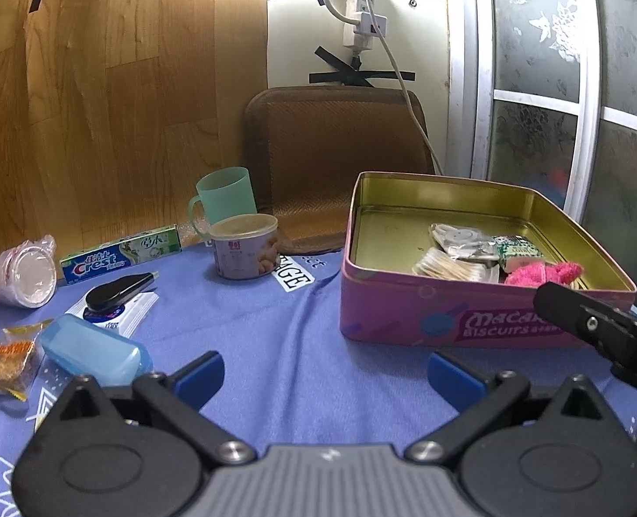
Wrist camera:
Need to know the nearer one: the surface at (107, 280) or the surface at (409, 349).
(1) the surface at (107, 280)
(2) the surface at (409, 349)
(2)
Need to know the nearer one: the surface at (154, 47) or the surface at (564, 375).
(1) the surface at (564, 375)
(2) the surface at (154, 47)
(1)
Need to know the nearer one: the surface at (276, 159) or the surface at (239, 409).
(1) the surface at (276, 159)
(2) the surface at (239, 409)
(2)
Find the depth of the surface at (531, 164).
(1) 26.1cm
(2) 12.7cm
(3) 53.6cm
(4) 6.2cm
(3)
